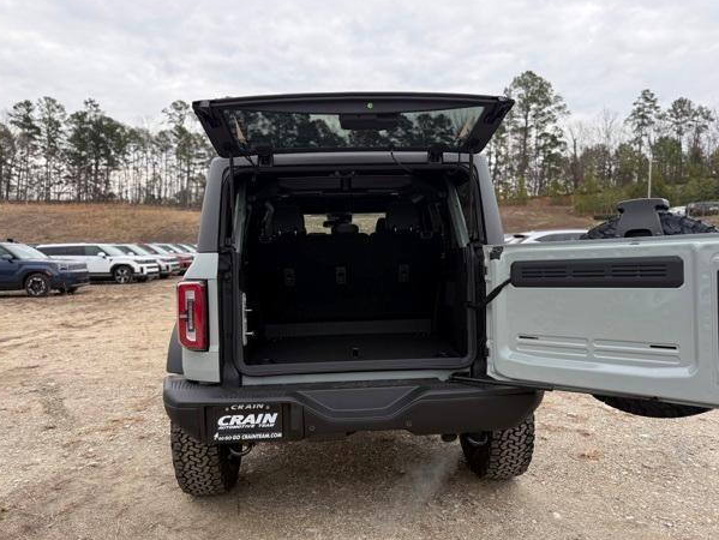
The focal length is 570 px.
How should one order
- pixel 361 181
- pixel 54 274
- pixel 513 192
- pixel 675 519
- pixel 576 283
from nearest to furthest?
1. pixel 576 283
2. pixel 675 519
3. pixel 361 181
4. pixel 54 274
5. pixel 513 192

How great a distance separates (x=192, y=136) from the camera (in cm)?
6613

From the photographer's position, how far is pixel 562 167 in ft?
207

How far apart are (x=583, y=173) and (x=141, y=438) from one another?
2600 inches

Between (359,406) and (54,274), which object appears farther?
(54,274)

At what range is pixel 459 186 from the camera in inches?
138

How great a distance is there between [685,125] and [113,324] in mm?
73272

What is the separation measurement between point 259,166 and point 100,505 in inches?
84.7

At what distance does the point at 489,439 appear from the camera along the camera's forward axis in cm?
327

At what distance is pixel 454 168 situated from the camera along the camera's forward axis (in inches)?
125

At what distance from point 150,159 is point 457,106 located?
74950mm

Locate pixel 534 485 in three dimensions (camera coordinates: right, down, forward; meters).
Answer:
(1.06, 1.30, 3.42)

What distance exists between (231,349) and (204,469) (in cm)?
74

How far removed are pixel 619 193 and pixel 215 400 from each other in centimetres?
5391

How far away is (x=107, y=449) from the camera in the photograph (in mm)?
4106

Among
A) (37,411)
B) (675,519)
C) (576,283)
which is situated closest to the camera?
(576,283)

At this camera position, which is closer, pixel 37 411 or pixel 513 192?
pixel 37 411

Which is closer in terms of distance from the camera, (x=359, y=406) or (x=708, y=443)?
(x=359, y=406)

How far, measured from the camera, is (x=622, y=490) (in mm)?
3350

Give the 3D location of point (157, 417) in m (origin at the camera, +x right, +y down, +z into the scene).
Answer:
(-1.72, 1.26, 4.81)

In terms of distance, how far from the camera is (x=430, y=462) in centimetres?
378

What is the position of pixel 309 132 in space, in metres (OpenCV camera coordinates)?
(-0.26, -0.70, 2.89)

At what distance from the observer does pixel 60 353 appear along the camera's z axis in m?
7.73
